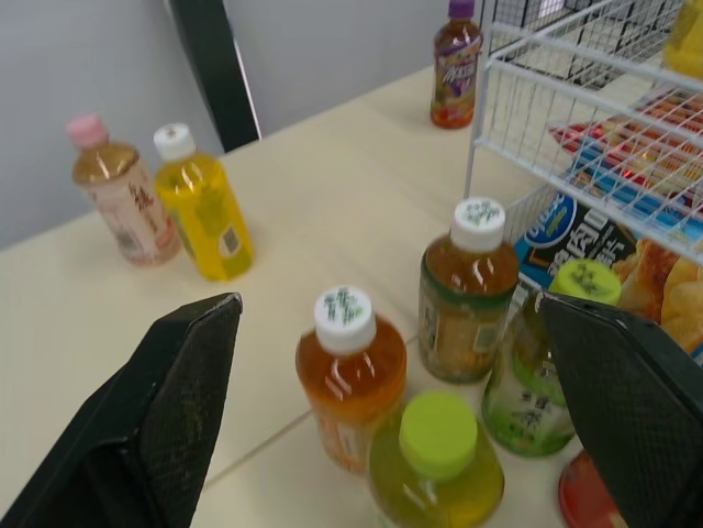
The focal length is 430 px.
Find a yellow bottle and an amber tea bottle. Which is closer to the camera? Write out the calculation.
Yellow bottle: at (193, 189), depth ≈ 36.2 cm
Amber tea bottle: at (469, 268), depth ≈ 25.9 cm
Comparison: 25.9 < 36.2
Closer: amber tea bottle
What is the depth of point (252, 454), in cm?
31.8
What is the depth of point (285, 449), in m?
0.319
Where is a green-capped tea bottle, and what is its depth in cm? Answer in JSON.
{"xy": [523, 406], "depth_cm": 25.6}
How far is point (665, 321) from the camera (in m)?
0.288
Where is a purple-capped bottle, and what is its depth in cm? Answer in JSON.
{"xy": [457, 41], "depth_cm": 51.0}
